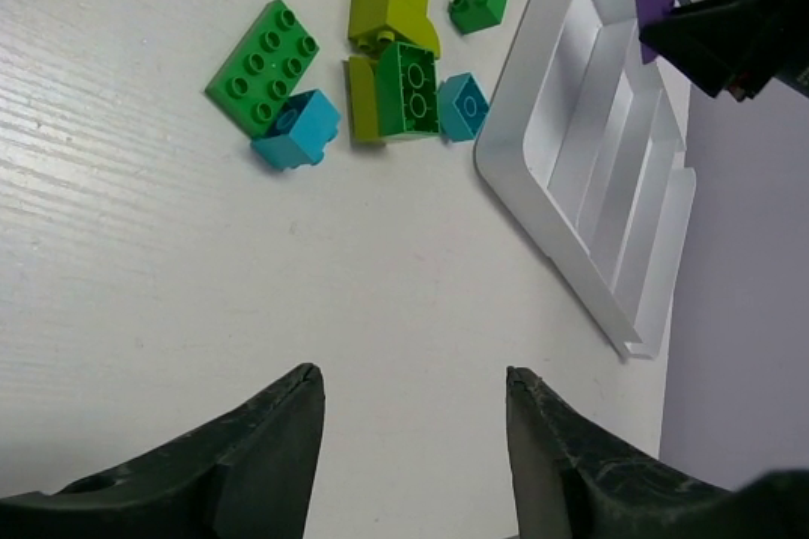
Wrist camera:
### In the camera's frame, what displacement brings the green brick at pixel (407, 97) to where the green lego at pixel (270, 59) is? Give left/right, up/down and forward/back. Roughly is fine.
7 cm left, 1 cm up and 4 cm back

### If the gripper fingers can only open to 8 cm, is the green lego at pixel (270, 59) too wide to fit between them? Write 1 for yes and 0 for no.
0

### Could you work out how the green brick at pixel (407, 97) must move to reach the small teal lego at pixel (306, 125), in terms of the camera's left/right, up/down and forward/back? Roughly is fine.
5 cm left, 3 cm down and 4 cm back

